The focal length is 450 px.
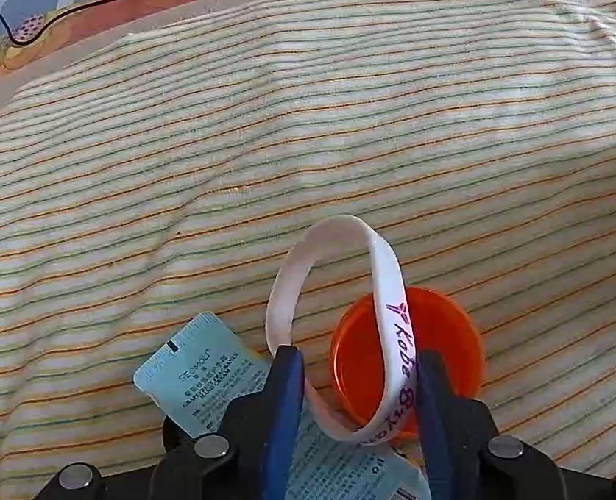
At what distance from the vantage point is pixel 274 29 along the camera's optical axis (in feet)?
0.794

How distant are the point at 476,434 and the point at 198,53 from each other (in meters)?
0.237

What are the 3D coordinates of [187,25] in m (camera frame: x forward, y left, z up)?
(0.249, 0.077, 0.137)

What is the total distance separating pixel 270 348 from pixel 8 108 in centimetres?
22.5

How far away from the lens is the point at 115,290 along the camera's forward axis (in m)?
0.167

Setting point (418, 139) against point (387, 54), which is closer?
point (418, 139)

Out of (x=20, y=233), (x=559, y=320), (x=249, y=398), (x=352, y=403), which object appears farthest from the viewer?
(x=20, y=233)

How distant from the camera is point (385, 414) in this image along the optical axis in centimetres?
10.4

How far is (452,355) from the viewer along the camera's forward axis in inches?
5.01

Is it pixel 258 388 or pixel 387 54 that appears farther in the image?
pixel 387 54

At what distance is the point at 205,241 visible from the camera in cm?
17.5

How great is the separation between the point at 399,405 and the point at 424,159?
119 mm

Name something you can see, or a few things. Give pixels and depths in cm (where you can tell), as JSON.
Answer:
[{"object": "orange cap", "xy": [430, 340]}, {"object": "white wristband", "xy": [386, 297], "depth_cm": 11.6}, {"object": "light blue tube", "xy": [330, 474], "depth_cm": 11.7}, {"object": "striped cloth", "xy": [204, 193], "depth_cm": 18.6}]

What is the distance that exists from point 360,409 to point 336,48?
19.1cm

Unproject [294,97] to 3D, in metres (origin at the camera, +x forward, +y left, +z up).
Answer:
(0.212, 0.008, 0.074)

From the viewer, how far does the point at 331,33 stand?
238mm

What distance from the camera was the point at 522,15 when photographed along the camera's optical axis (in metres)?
0.248

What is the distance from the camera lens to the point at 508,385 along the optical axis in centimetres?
14.0
